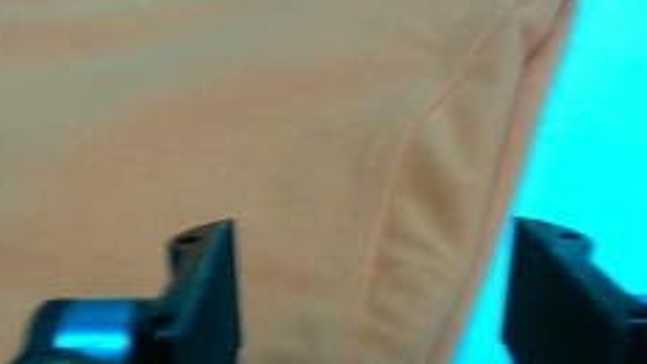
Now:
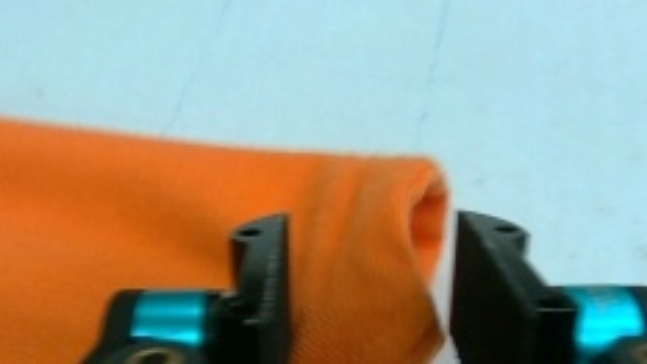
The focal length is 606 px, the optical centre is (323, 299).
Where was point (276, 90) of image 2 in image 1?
out of view
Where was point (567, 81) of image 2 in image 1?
out of view
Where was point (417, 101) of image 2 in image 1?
out of view
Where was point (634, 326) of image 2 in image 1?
on the gripper
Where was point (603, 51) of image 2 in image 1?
out of view
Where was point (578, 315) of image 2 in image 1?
on the gripper
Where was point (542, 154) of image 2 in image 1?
out of view
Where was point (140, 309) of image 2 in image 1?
on the gripper
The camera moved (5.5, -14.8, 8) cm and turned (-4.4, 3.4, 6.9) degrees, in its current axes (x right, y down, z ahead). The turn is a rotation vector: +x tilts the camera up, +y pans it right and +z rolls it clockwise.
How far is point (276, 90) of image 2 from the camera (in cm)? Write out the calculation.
Same point in image 1: out of view, so can't triangulate
Depth ≈ 17.9 cm
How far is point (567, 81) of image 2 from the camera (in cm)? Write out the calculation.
Same point in image 1: out of view, so can't triangulate
Depth ≈ 17.9 cm
